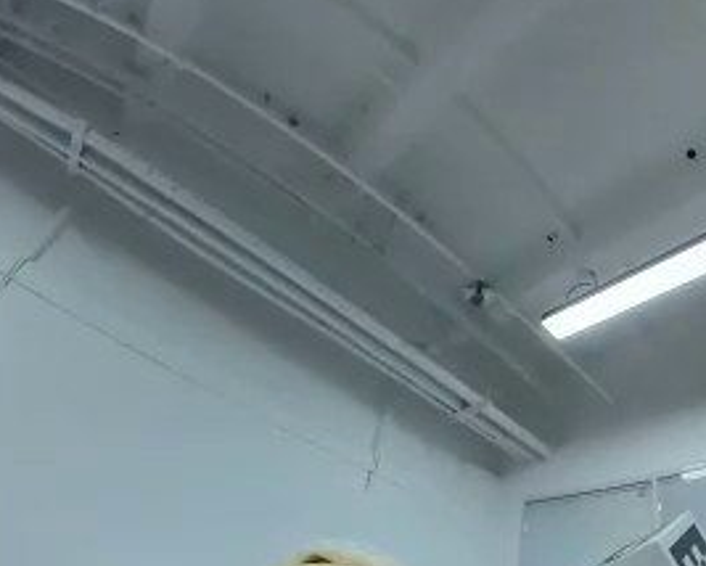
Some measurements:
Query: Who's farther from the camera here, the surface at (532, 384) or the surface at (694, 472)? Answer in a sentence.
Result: Depth comparison of the surface at (532, 384) and the surface at (694, 472): the farther is the surface at (532, 384).
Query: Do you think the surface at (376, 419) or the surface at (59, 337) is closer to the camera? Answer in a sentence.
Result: Of the two, the surface at (376, 419) and the surface at (59, 337), the one nearest the camera is the surface at (59, 337).
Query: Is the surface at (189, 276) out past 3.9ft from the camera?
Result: yes
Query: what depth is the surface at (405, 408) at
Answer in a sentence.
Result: The distance from the camera to the surface at (405, 408) is 9.3ft.
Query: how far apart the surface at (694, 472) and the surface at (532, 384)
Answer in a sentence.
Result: The 3D distance between the surface at (694, 472) and the surface at (532, 384) comes to 4.5ft.
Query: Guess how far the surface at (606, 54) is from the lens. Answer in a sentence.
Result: Seen from the camera, the surface at (606, 54) lies at a depth of 6.3ft.
